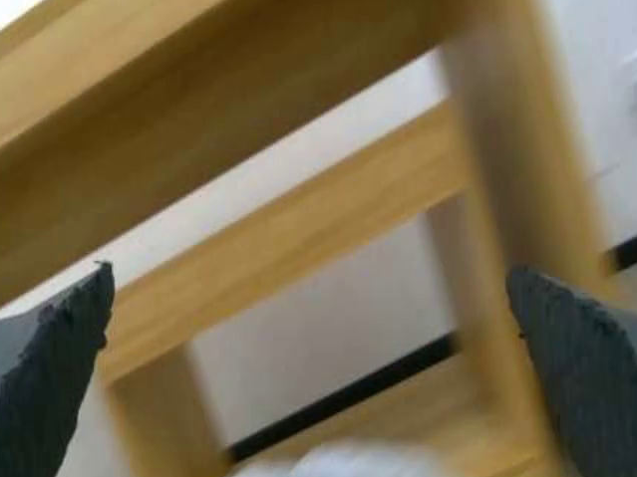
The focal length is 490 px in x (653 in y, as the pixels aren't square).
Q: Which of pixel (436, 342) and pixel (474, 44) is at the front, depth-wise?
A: Pixel (474, 44)
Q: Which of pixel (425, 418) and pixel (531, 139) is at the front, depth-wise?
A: Pixel (531, 139)
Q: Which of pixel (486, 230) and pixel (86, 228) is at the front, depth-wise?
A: Pixel (486, 230)
